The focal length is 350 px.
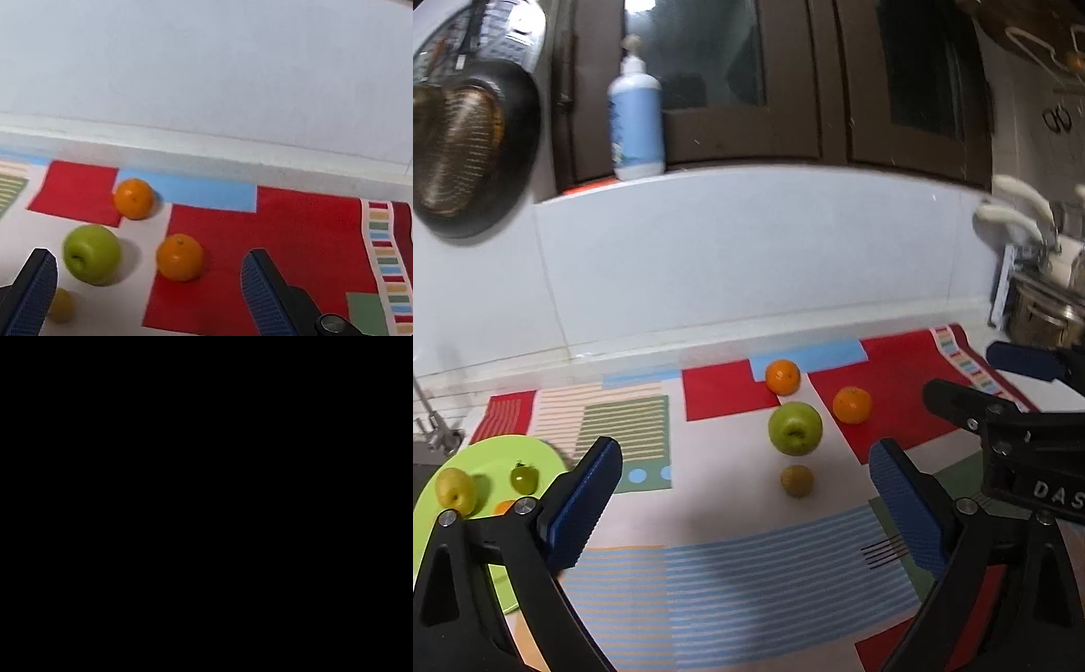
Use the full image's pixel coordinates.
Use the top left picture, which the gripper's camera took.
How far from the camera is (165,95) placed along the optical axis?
369 millimetres

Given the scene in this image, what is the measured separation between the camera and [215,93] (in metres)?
0.365

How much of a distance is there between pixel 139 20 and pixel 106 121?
12.6cm

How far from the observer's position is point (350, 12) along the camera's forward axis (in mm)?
307

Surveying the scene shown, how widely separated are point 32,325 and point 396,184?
0.421 m

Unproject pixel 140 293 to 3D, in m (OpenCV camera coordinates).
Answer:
(-0.052, 0.104, 0.272)

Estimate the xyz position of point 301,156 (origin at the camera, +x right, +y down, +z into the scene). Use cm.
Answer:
(11.1, -1.3, 39.2)

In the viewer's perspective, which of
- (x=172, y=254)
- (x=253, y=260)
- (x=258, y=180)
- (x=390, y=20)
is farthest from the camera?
(x=258, y=180)

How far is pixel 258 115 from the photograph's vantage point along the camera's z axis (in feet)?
1.231

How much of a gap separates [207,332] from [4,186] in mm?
279

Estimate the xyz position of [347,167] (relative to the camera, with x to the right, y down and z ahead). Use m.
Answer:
(0.170, 0.000, 0.393)

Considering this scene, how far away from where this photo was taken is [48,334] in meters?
0.220

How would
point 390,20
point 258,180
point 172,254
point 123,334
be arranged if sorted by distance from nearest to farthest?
point 123,334, point 172,254, point 390,20, point 258,180

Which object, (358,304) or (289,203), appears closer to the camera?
(358,304)

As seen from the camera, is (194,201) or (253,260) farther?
(194,201)

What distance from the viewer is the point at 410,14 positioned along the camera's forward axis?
299 millimetres

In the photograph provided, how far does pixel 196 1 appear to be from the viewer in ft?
1.028

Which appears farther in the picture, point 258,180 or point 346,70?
point 258,180

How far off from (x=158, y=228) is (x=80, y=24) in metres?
0.228

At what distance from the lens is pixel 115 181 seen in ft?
1.235

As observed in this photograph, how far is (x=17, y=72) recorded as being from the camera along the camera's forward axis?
36.0cm

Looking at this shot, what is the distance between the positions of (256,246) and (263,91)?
0.519ft

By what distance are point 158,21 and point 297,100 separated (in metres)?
0.167
